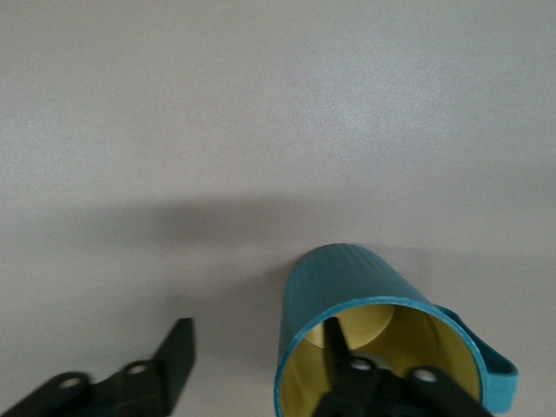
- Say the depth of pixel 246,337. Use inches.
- 8.9 in.
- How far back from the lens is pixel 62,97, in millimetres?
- 209 mm.
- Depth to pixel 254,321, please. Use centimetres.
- 22.5 cm.
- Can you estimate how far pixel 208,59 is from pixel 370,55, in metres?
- 0.097 m.
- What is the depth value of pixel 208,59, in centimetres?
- 20.3 cm.
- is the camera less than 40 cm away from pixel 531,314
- Yes.
